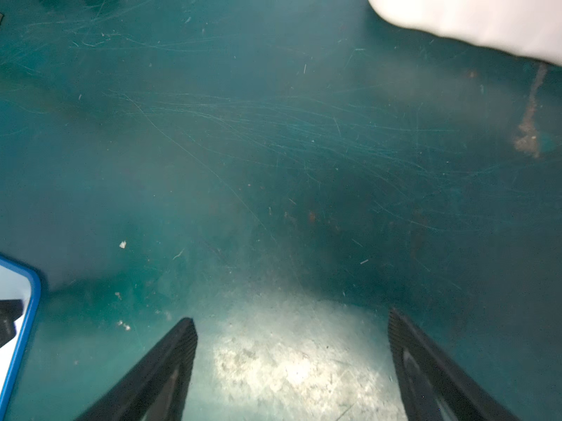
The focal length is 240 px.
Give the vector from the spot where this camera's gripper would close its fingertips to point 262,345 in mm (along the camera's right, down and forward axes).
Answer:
(-15, 40, 70)

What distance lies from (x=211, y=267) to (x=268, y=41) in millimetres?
182

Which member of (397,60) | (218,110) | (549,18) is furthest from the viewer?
(218,110)

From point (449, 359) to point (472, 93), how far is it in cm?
15.9

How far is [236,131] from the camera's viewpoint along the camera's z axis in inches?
7.70

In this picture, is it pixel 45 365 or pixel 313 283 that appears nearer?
pixel 313 283

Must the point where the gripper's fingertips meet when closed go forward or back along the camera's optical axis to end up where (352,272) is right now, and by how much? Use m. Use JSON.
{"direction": "forward", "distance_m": 0.060}

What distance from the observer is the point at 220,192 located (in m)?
0.19

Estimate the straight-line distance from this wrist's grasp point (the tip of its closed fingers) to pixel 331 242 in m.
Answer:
0.08

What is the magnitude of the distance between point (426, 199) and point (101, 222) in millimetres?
268

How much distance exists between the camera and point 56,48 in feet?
0.91

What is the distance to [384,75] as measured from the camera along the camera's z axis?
16.8 cm

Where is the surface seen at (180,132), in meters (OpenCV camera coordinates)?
(-0.089, -0.066, 0.211)

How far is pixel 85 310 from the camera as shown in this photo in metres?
0.21

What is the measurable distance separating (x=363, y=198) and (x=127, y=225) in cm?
20.0

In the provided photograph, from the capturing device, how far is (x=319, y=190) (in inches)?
6.72

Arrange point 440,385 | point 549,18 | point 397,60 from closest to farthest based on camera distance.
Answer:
point 440,385 → point 549,18 → point 397,60

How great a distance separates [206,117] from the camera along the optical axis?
206 mm

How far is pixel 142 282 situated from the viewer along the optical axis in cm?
20.0

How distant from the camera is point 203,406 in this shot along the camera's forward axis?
173 mm

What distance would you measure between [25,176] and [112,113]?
0.12 meters

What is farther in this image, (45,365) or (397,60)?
(45,365)

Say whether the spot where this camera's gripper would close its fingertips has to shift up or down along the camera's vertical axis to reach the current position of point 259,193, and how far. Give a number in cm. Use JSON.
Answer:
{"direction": "up", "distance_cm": 6.0}

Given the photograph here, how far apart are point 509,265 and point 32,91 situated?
472mm

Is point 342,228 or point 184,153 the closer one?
point 342,228

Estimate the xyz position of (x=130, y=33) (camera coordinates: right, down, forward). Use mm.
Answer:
(-160, -175, 246)

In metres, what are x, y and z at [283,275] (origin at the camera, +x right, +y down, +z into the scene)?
(0.002, 0.042, 0.170)
